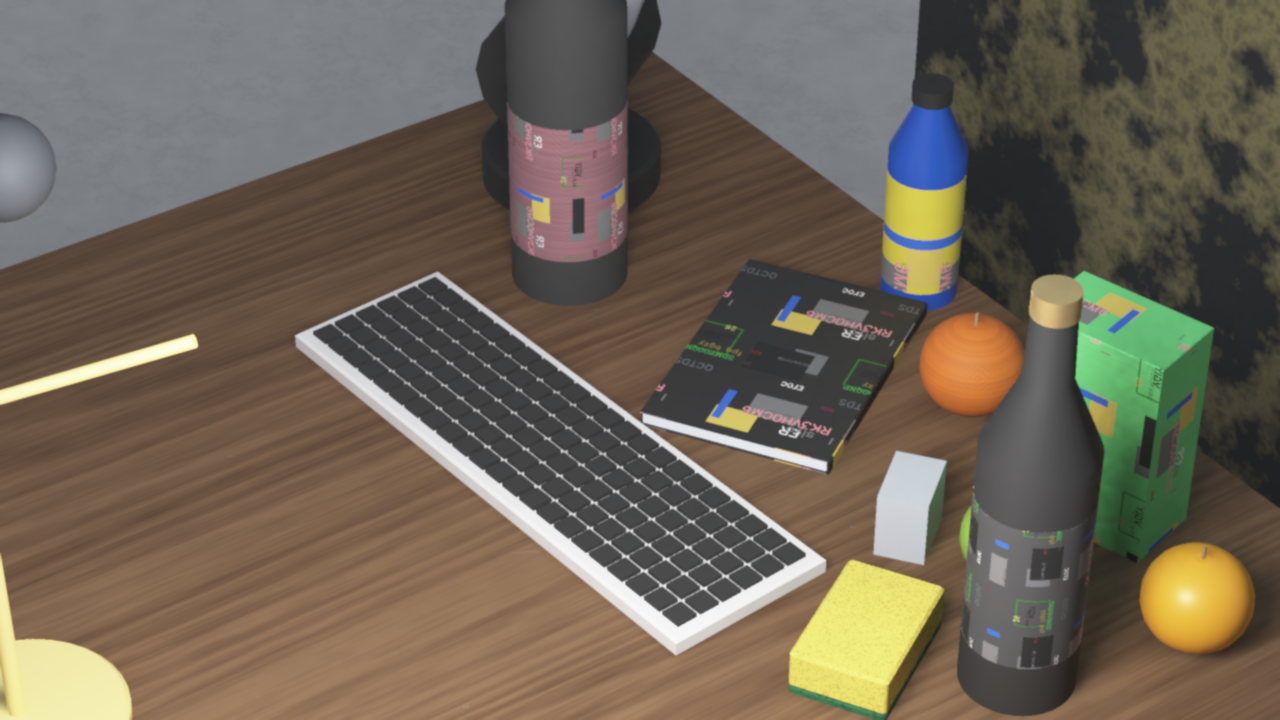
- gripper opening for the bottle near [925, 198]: 0.06m
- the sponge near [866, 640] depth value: 1.84m
